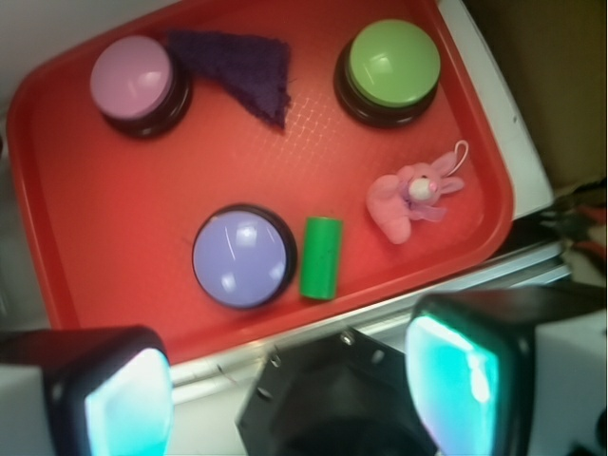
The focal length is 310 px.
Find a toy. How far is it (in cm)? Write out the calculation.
Position in the image: (402, 197)
Opposite edges: (412, 165), (439, 220)
Size in the image = √((439 - 412)² + (220 - 165)²) = 61 px
Physical size ≈ 4.7 cm
Depth = focal length · physical size / size in the image = 310 · 4.7 / 61 = 23.9 cm
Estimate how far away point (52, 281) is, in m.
0.27
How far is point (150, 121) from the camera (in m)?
0.26
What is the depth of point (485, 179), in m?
0.26
